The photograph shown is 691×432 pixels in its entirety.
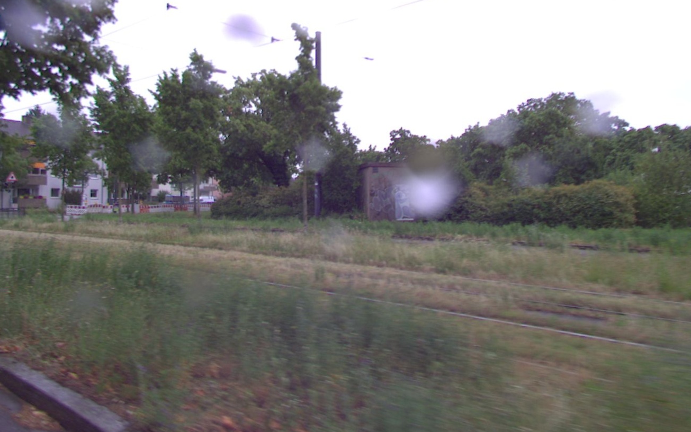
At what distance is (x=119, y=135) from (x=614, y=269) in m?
21.6

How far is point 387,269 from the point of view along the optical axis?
40.5 feet

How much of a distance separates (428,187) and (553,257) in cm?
1548

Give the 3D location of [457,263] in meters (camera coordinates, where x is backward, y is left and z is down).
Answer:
(-11.71, -2.44, 1.00)

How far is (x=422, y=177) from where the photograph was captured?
26.8m

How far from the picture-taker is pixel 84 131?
1103 inches

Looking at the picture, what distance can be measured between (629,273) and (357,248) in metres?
6.50

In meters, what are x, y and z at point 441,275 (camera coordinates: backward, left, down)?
(-11.47, -2.07, 1.23)

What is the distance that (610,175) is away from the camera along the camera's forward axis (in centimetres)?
2774

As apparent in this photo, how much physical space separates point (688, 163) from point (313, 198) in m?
19.0

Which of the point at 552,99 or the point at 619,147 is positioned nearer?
the point at 619,147

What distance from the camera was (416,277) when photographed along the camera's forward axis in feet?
34.8

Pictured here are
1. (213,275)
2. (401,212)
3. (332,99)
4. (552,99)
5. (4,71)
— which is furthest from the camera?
(552,99)

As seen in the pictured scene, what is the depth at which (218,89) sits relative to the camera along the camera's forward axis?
71.4ft

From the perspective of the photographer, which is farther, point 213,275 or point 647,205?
point 647,205

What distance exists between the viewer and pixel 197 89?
820 inches

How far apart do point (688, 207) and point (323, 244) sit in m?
16.0

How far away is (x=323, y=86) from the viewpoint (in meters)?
16.8

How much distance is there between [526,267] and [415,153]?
47.0 m

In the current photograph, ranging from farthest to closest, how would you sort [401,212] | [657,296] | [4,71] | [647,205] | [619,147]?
[619,147]
[401,212]
[647,205]
[657,296]
[4,71]

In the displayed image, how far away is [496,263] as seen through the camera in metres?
11.6

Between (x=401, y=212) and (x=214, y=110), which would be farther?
(x=401, y=212)

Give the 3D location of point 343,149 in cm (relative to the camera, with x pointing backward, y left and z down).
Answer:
(-2982, 12, -369)
